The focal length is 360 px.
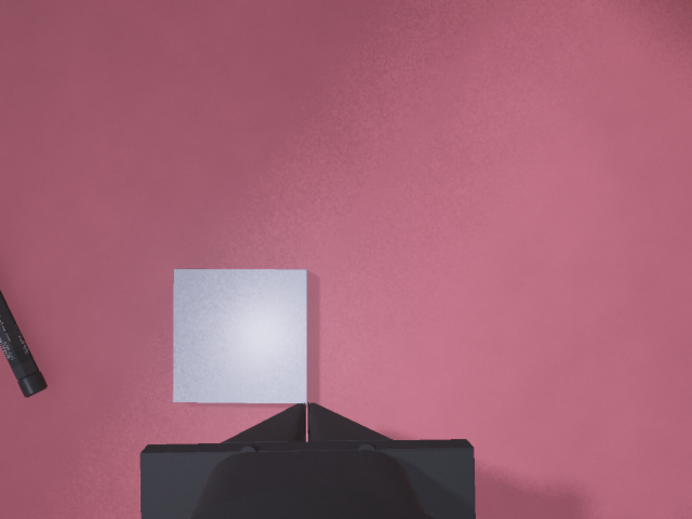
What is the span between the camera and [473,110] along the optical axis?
201mm

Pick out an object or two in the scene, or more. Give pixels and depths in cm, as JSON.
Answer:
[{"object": "tile", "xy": [240, 335], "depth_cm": 18.1}]

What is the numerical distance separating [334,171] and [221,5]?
108 millimetres

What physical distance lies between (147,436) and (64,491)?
54 millimetres

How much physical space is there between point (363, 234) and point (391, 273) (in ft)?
0.08

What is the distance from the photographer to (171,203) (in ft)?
0.60

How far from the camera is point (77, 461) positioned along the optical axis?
178 millimetres

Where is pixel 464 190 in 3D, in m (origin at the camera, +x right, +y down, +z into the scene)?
(0.061, -0.036, 0.200)

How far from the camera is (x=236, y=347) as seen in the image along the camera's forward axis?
180mm

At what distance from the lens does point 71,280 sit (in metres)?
0.18

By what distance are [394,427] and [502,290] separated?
0.09 metres

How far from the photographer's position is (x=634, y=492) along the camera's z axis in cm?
20.8

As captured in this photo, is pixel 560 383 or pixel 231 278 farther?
pixel 560 383

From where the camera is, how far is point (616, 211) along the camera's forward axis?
0.21m

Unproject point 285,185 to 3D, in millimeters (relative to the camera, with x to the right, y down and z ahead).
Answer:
(-33, -39, 190)

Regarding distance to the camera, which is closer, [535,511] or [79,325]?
[79,325]

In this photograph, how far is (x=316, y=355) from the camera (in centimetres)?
19.2
